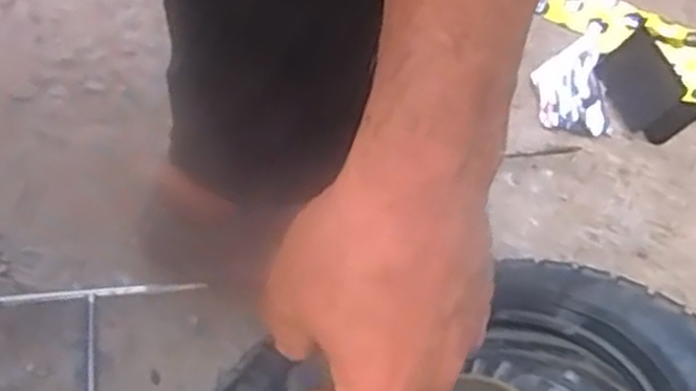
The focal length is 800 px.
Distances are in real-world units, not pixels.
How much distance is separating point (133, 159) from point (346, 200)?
1.498 feet

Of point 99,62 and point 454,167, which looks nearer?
point 454,167

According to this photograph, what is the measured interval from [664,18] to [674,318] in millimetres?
413

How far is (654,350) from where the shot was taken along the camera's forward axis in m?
0.478

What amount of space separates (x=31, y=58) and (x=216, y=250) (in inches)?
10.98

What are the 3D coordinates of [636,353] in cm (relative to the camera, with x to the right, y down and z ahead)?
(17.1, 9.5, 48.0)

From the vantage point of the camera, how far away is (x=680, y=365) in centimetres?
46.5

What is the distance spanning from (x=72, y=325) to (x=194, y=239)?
11.7 centimetres

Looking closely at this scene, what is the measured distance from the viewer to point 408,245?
27.9cm

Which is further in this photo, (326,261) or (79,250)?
(79,250)

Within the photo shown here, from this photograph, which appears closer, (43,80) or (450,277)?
(450,277)

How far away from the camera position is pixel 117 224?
2.171ft

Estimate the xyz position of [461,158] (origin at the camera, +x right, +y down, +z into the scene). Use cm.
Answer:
(3.8, -1.2, 27.4)

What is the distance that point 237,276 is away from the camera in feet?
2.101

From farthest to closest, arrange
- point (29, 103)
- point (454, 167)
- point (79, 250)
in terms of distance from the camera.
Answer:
point (29, 103) > point (79, 250) > point (454, 167)

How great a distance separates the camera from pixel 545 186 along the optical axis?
2.359 ft

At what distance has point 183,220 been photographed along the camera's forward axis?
660mm

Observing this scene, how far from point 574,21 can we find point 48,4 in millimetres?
524

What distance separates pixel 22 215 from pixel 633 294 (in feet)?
1.586

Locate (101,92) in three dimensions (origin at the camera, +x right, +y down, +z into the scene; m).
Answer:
(-0.229, -0.095, 0.739)

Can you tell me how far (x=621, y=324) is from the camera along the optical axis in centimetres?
50.1

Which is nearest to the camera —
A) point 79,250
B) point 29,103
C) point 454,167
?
point 454,167

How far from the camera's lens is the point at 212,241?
651 mm
